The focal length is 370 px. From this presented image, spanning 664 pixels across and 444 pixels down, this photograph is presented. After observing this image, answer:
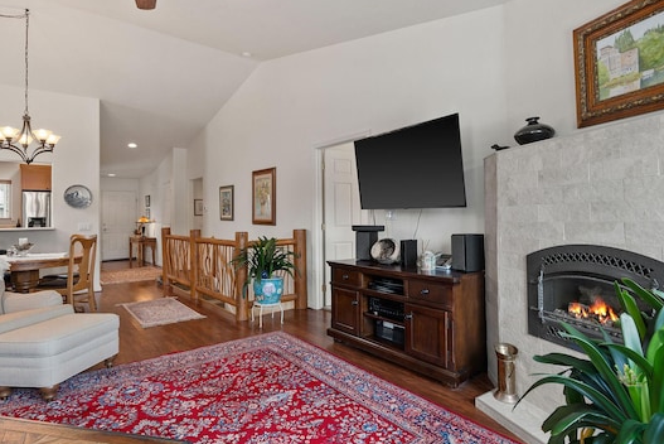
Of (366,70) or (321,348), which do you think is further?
(366,70)

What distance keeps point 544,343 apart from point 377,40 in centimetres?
332

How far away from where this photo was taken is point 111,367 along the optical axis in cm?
288

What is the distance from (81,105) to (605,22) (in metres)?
6.69

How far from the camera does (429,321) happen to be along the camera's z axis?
2.72 metres

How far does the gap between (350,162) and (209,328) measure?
279 cm

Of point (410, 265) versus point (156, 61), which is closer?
point (410, 265)

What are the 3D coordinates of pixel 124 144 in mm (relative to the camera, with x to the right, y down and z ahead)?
(-4463, -1664, 7669)

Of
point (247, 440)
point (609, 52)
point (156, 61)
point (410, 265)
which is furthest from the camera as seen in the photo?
point (156, 61)

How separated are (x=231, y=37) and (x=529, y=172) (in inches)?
149

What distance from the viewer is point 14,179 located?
19.3 feet

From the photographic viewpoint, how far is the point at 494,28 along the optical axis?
3041 mm

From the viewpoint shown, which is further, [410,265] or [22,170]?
[22,170]

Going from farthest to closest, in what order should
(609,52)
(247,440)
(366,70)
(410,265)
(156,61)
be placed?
(156,61), (366,70), (410,265), (609,52), (247,440)

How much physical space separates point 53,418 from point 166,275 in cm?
432

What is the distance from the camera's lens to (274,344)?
3416mm

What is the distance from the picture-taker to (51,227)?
18.0 feet

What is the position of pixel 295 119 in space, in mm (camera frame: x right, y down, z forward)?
(-521, -1448, 5104)

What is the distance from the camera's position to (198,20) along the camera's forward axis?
4.01 meters

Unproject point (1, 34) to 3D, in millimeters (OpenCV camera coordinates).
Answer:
(-4045, -2292, 4314)

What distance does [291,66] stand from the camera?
5.14 meters

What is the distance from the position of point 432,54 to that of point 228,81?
390 centimetres

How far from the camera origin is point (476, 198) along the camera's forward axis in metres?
3.11
